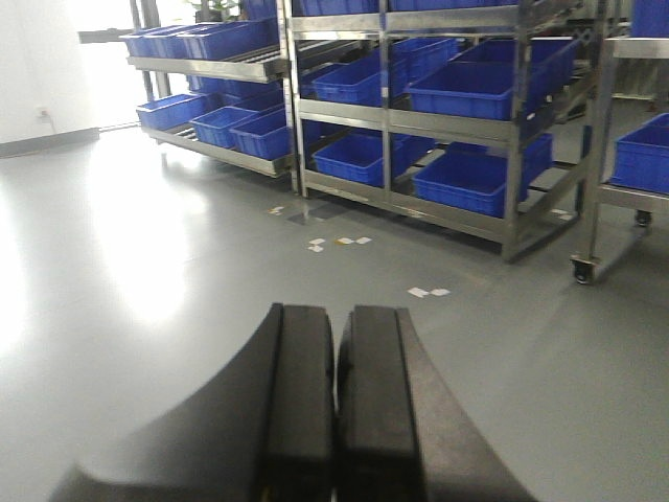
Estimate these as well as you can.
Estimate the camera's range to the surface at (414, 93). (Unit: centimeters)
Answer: Roughly 213.4 centimeters.
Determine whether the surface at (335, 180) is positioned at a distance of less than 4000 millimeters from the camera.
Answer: Yep.
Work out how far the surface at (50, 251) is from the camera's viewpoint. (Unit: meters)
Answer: Roughly 2.553 meters.
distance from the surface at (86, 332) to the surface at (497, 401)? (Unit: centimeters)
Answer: Roughly 139.5 centimeters.
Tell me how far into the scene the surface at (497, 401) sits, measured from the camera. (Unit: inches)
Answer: Roughly 56.0 inches.
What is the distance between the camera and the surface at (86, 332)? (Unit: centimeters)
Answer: Roughly 187.1 centimeters.
